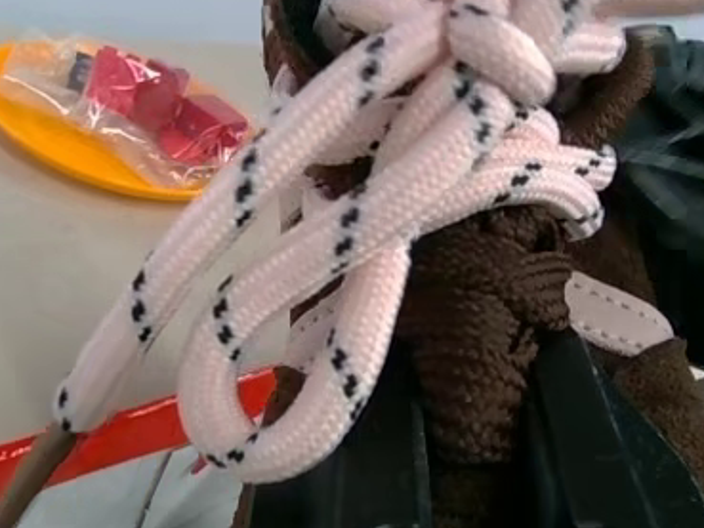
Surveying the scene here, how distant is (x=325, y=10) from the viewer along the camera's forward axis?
8.0 centimetres

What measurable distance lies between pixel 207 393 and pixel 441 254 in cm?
2.6

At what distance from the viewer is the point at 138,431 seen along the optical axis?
8.98 inches

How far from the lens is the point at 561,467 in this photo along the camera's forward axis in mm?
60

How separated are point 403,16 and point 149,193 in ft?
1.303

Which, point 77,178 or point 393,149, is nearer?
point 393,149

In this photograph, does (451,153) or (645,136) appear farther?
(645,136)

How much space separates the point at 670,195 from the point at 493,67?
4.2cm

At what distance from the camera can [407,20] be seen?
0.067m

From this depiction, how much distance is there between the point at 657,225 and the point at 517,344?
0.037 m

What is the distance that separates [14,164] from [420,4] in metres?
0.416

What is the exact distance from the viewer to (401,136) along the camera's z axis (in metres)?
0.065

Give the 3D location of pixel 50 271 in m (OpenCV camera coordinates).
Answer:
(-0.149, 0.004, 0.376)

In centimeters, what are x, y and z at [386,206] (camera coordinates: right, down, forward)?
(0.3, -0.5, 6.1)

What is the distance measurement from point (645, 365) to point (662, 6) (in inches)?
1.56

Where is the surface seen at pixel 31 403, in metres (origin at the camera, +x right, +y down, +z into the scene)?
(-0.131, 0.057, 0.308)

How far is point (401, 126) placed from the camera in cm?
6.5

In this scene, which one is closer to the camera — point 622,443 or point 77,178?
point 622,443

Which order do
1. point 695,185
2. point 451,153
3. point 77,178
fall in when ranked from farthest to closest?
point 77,178
point 695,185
point 451,153

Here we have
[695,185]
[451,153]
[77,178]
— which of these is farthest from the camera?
[77,178]

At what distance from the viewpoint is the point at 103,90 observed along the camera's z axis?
1.557 feet

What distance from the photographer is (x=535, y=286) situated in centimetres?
7.4

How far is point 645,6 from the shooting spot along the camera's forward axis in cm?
7.2
